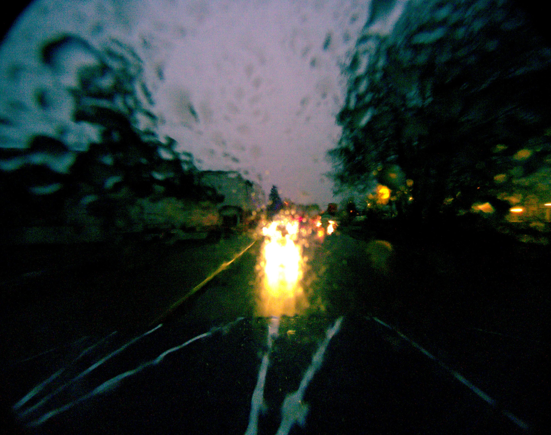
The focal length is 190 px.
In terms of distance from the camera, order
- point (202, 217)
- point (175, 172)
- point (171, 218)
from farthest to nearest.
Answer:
point (202, 217), point (175, 172), point (171, 218)

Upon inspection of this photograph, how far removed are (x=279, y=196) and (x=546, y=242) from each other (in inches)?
2773

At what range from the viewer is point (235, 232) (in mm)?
18923

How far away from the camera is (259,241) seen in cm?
1426

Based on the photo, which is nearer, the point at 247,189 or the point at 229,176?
the point at 229,176

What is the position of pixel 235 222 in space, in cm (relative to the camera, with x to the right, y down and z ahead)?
(-739, 51, 3516)

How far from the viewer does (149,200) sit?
14.8 meters

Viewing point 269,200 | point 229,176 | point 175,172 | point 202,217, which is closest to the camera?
point 175,172

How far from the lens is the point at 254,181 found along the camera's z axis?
45.8m

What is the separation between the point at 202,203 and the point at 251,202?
2288 centimetres

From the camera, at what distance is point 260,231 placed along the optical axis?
2334 cm

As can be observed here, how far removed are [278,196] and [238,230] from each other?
180 feet

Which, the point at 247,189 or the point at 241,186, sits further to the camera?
the point at 247,189

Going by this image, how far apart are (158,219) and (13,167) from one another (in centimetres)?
1403

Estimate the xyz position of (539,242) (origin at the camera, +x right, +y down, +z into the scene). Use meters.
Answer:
(13.68, 1.20, 10.08)

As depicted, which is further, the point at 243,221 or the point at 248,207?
the point at 248,207

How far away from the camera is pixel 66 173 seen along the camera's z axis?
13.8 meters

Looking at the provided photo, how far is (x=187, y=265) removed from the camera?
6879 mm

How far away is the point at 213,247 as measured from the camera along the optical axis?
1094 cm

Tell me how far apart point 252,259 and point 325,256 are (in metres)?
3.13

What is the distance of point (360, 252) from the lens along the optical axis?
30.8 ft

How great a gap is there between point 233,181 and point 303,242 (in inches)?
870

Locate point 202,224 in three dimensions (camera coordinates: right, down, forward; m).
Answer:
(-7.32, 0.48, 19.05)
